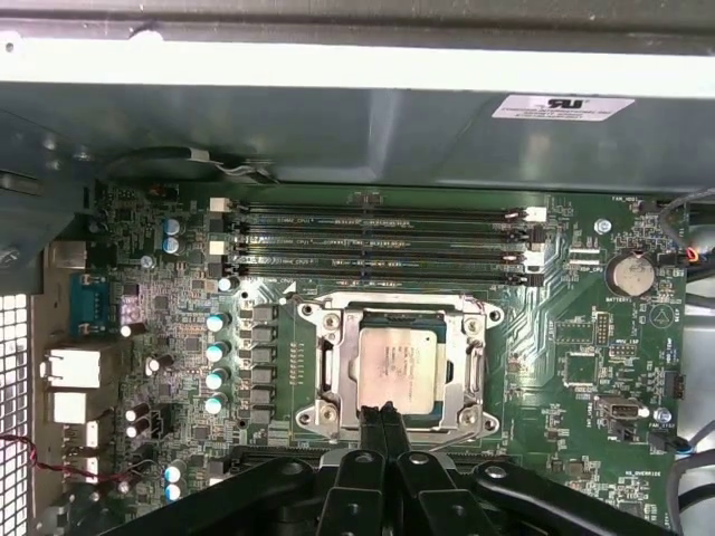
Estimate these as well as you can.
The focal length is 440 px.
1. Not the pixel distance, the real one: how far is the spot at (x=613, y=228) from the spot at (x=266, y=58) in cm? Use a full sentence.
The Euclidean distance from the spot at (x=613, y=228) to the spot at (x=266, y=58) measures 21.0 cm.
2. Camera distance of the spot at (x=167, y=385) in cm? Use a full sentence.
The spot at (x=167, y=385) has a depth from the camera of 22.9 cm.
3. Camera-to-spot at (x=613, y=228) range in cm? Use a full sentence.
The camera sees the spot at (x=613, y=228) at a depth of 22.3 cm.
4. Check the photo: how much farther is the spot at (x=226, y=134) than the spot at (x=266, y=58) in cm? Use a full sentence.
Taking the spot at (x=266, y=58) as the reference, the spot at (x=226, y=134) is farther away by 8.7 cm.
5. Give me the range from the camera to the spot at (x=607, y=262). (Unit: cm) Use a full sentence.
The camera depth at the spot at (x=607, y=262) is 22.3 cm.
6. So how far away from us is the spot at (x=685, y=139) in this picture in cm? Use a full sentence.
The spot at (x=685, y=139) sits 13.4 cm from the camera.
7. Distance of the spot at (x=192, y=432) from the lens in cm? Use a full sentence.
The distance from the camera to the spot at (x=192, y=432) is 23.1 cm.
8. How far apart, point to point, are the spot at (x=607, y=262) and the spot at (x=167, y=385) in cm? Reply in plain English.
Straight-line distance, the spot at (x=607, y=262) to the spot at (x=167, y=385): 23.5 cm.
